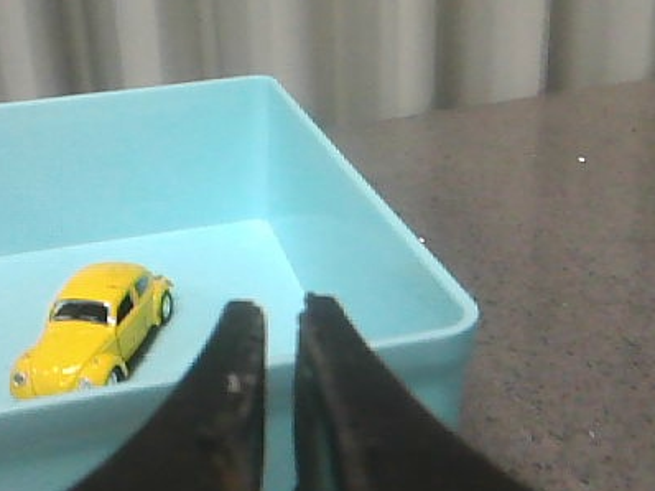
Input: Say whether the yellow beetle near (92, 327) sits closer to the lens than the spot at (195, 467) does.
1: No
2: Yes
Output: 1
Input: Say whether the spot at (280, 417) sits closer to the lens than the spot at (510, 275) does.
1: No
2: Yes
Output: 2
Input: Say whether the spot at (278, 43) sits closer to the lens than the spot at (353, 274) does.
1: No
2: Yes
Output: 1
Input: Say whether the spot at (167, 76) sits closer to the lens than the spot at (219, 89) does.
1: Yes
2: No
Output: 2
